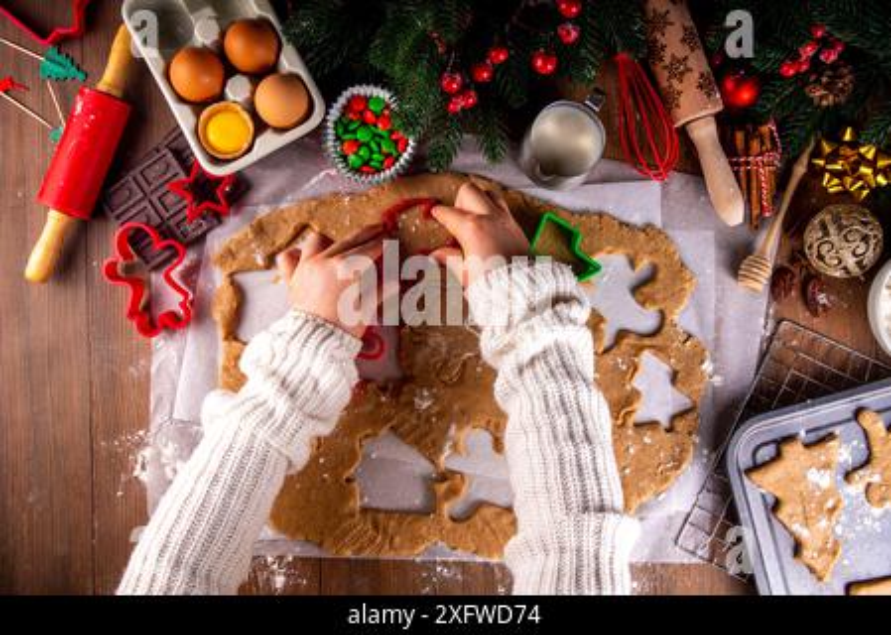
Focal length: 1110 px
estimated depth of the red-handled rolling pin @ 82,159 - 83.0 centimetres
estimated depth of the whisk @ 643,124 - 84.2 centimetres
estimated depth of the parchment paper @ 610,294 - 86.6 centimetres
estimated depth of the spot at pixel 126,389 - 86.0 centimetres
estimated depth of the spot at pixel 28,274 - 84.6 centimetres
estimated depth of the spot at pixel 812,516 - 84.2 centimetres
